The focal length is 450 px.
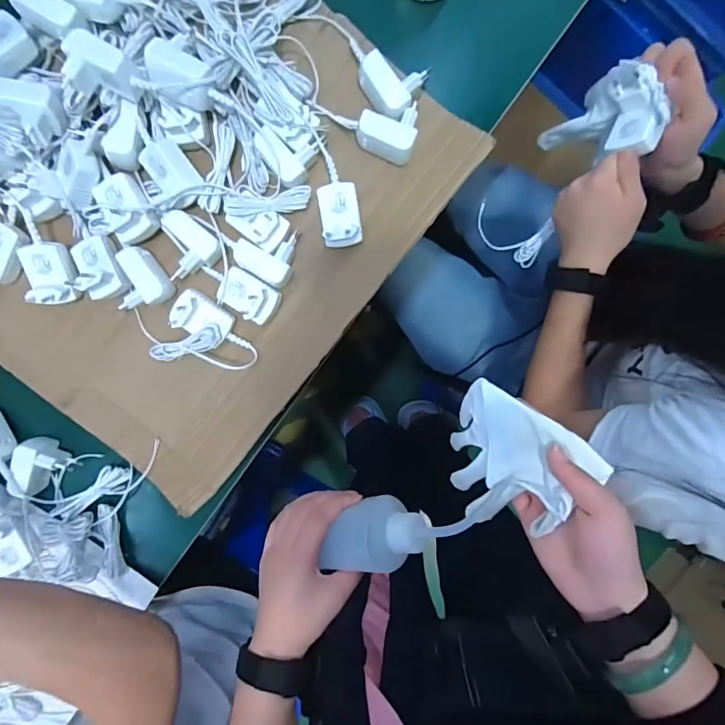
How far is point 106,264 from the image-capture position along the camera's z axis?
459 mm

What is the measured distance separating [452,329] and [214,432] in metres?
0.39

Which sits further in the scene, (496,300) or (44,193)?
(496,300)

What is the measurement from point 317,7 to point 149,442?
0.48m

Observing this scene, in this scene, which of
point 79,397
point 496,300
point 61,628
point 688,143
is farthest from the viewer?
point 496,300

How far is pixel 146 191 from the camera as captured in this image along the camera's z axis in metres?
0.45

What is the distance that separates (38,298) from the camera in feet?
1.43

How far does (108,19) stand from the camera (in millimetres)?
411

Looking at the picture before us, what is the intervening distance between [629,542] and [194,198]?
476 millimetres

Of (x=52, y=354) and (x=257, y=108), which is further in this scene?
(x=52, y=354)

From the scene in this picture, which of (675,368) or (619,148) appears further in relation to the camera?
(619,148)

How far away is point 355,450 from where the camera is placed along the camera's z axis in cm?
115.5

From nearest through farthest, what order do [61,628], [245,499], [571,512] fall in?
[571,512], [61,628], [245,499]

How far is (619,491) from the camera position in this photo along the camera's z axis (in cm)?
32.9

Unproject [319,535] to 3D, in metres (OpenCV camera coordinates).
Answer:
(-0.037, 0.149, 0.384)

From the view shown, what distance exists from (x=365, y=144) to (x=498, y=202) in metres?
0.34

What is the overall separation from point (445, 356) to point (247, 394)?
1.105ft

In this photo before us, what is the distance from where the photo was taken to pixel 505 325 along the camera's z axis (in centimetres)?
66.0

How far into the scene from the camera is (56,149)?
43.9cm

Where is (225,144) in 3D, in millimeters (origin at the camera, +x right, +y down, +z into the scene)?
(-136, -217, 443)

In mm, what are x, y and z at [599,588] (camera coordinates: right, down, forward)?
(164, 156, 308)

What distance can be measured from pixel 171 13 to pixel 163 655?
23.87 inches

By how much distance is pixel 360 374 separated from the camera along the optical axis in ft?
4.04
